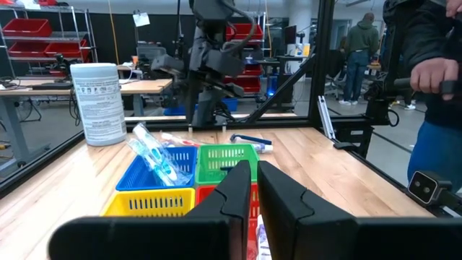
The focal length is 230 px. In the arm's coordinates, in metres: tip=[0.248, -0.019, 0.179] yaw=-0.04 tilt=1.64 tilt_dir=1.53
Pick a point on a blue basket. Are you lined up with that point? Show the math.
Blue basket: pixel (138, 180)
Where the gripper would land, going straight down: below the picture
Offset right in the picture: about -0.168 m
Offset up in the picture: about 0.261 m
Picture right, in the arm's axes = (cos(yaw), sin(yaw)) = (cos(-0.04), sin(-0.04)) = (0.999, -0.040)
Picture up, in the arm's axes = (-sin(yaw), cos(yaw)) = (0.040, 0.999)
Move = offset right * picture right + offset up * picture up = -0.168 * (0.999, -0.040) + 0.261 * (0.040, 0.999) = (-0.157, 0.267) m
New position = tip + move = (0.248, -0.019) + (-0.157, 0.267) = (0.091, 0.248) m
Length of the move = sqrt((-0.157)^2 + 0.267^2) = 0.310 m
Lined up (within 0.02 m)? 0.310 >= 0.02, so no
